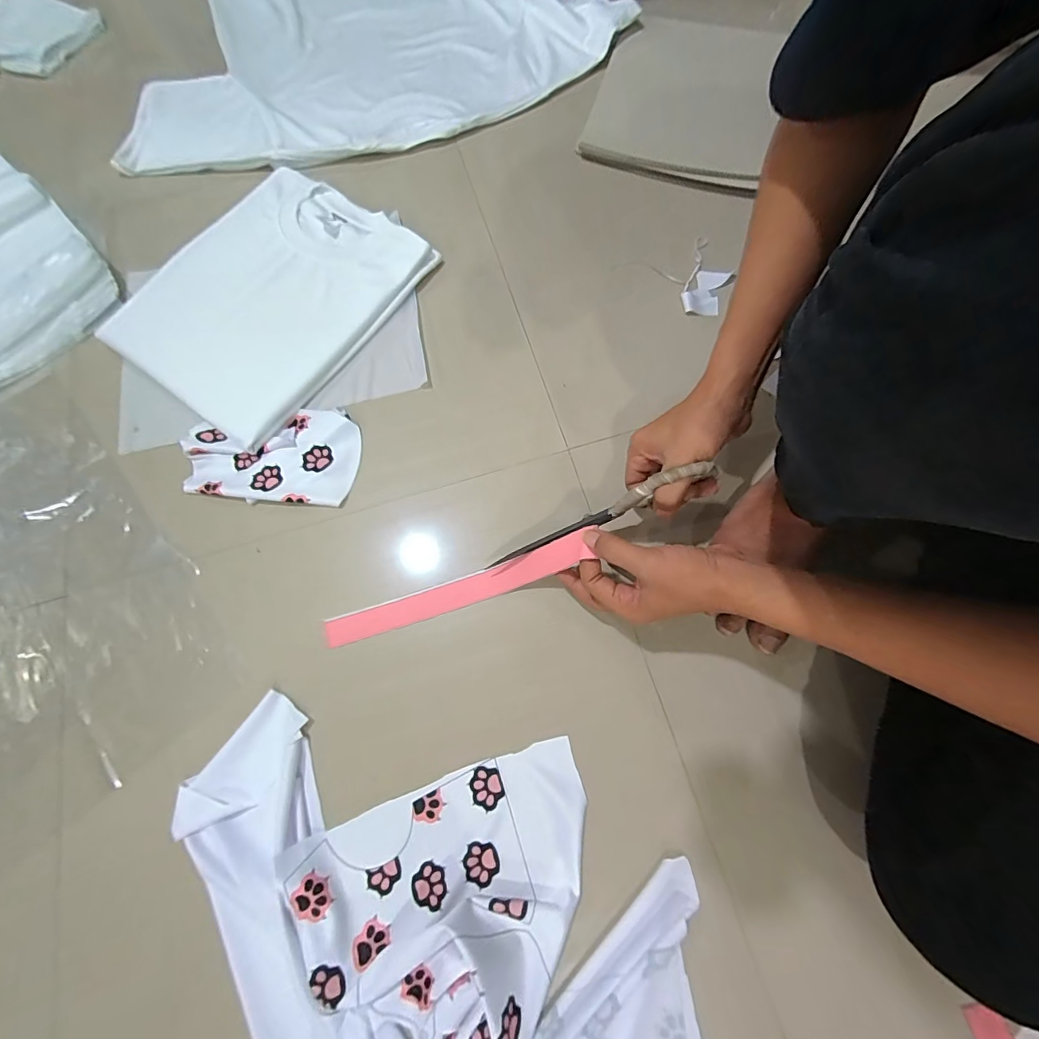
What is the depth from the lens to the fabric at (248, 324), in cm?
61.2
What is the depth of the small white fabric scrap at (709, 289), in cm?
60.5
